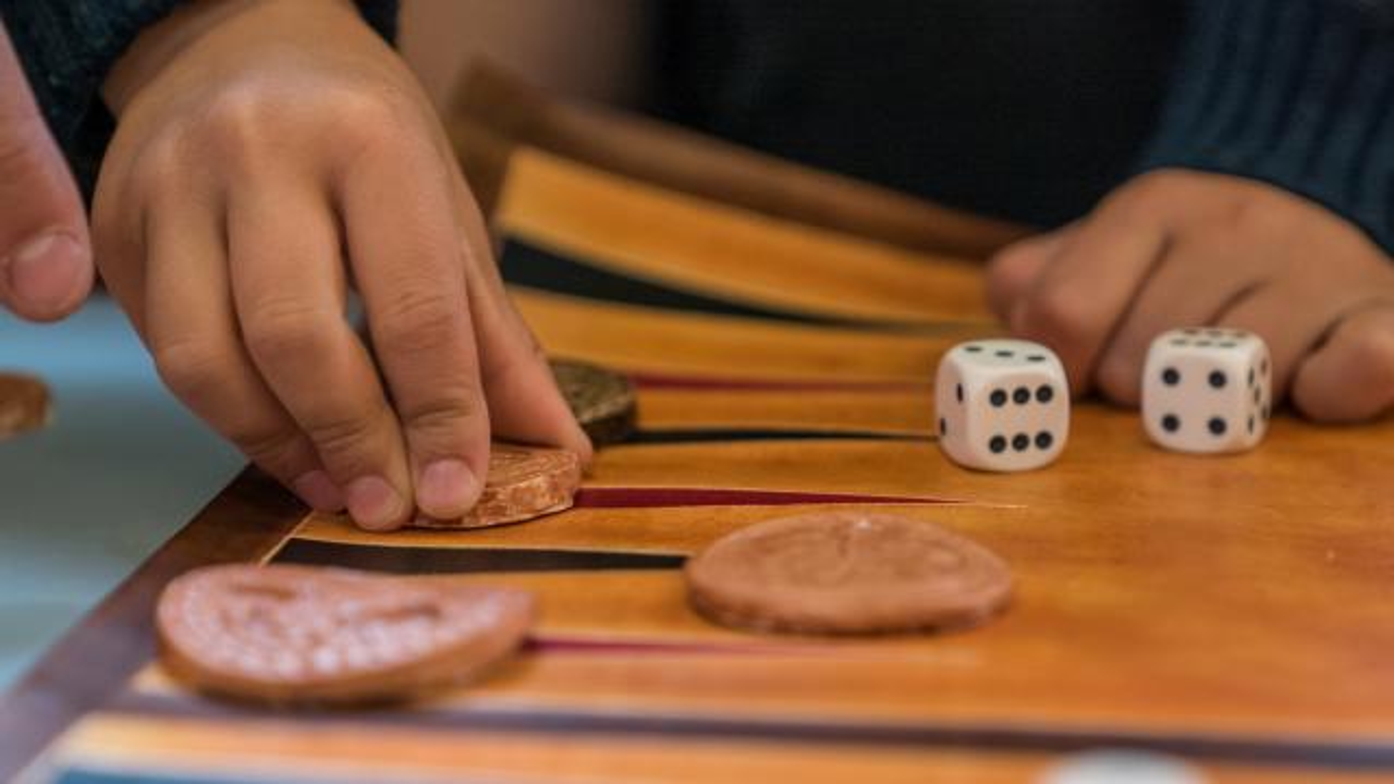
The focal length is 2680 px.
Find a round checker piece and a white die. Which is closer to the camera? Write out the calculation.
Round checker piece: pixel (329, 634), depth: about 25.5 cm
White die: pixel (1003, 403), depth: about 31.6 cm
Comparison: 25.5 < 31.6
Closer to the camera: round checker piece
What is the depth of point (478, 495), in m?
0.295
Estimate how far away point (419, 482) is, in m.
0.295
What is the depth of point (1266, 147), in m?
0.371
